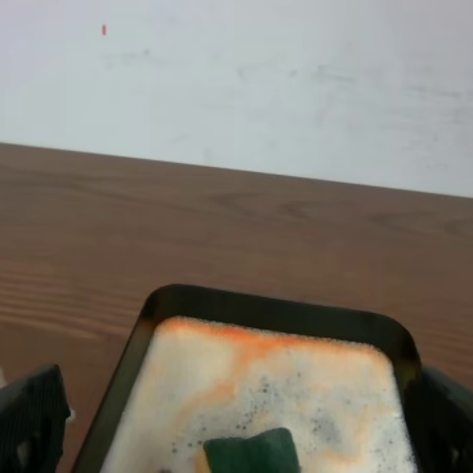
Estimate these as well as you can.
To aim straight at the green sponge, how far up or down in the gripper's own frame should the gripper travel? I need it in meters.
Down 0.122m.
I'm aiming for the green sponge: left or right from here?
Right.
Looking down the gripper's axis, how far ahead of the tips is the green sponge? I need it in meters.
0.075m.
